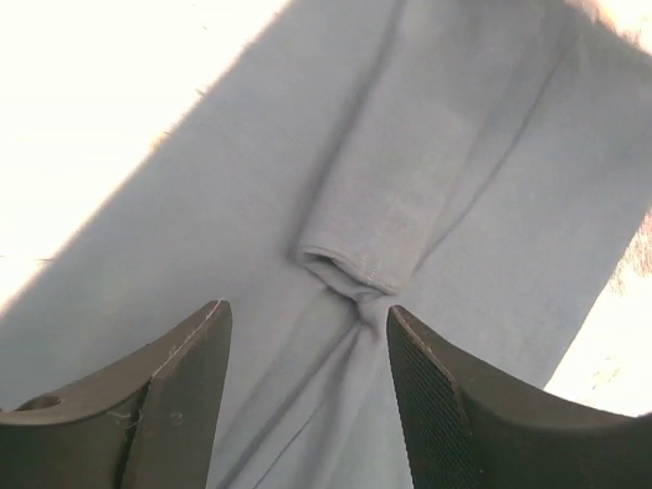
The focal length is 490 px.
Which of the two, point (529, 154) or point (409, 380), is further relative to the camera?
point (529, 154)

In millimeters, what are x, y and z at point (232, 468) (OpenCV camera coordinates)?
(-41, 98, 209)

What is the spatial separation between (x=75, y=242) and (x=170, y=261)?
0.040m

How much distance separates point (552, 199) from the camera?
0.293 metres

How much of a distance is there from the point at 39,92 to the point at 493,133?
0.772ft

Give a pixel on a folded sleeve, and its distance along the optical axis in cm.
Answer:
(400, 201), 25.4 cm

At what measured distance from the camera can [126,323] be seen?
7.95 inches

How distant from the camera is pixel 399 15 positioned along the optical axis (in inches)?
10.81

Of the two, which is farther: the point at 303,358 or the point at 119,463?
the point at 303,358

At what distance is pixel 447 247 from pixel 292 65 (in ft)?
0.410

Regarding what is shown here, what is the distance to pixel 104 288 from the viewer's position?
0.201 metres

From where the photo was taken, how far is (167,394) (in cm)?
8.5

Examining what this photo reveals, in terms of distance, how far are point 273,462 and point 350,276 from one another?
9.1 cm

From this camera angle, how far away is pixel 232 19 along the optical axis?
0.242 m

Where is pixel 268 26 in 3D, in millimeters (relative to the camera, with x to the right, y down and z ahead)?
(-29, -110, 247)

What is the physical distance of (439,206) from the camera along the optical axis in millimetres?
262

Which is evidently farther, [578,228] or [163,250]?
[578,228]

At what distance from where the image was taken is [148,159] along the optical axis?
217 mm
